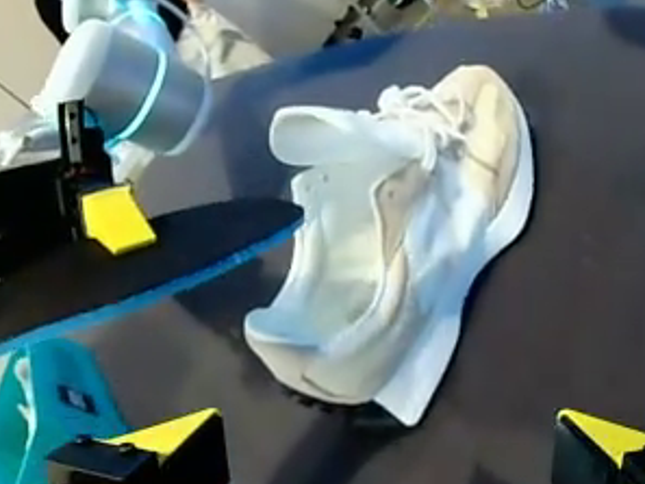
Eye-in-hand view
Point <357, 255> is farther from the camera than point <452, 272> by five centimetres.
In this image, the depth of point <83, 192> is roughly twenty-two centimetres.
Point <576, 90> has a depth from the camera of thirty-three centimetres.
